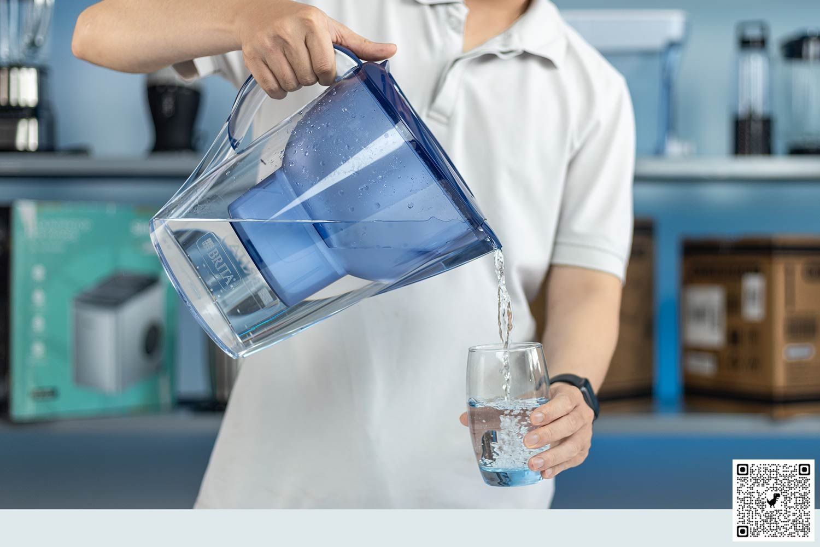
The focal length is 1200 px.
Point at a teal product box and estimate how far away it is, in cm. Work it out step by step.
Position in the image: (88, 312)
Opposite edges: (76, 203), (98, 414)
Size in the image = √((98 − 76)² + (414 − 203)²) = 212 px
Actual size ≈ 33.3 cm
Depth = focal length × actual size ÷ size in the image = 1200 × 33.3 ÷ 212 = 188.5 cm
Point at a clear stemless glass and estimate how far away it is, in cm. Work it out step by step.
Position in the image: (504, 409)
Opposite edges: (503, 484), (511, 343)
Size in the image = √((511 − 503)² + (484 − 343)²) = 141 px
Actual size ≈ 12.5 cm
Depth = focal length × actual size ÷ size in the image = 1200 × 12.5 ÷ 141 = 106.4 cm
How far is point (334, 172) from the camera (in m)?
1.034
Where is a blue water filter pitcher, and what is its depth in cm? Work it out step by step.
Position in the image: (316, 211)
Opposite edges: (169, 274), (444, 154)
Size in the image = √((444 − 169)² + (274 − 154)²) = 300 px
Actual size ≈ 26.3 cm
Depth = focal length × actual size ÷ size in the image = 1200 × 26.3 ÷ 300 = 105.2 cm
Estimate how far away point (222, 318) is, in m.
1.086
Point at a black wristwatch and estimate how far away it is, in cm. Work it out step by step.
Position in the image: (583, 389)
Opposite edges: (559, 374), (599, 407)
Size in the image = √((599 − 559)² + (407 − 374)²) = 52 px
Actual size ≈ 5.3 cm
Depth = focal length × actual size ÷ size in the image = 1200 × 5.3 ÷ 52 = 122.3 cm
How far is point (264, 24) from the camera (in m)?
1.055
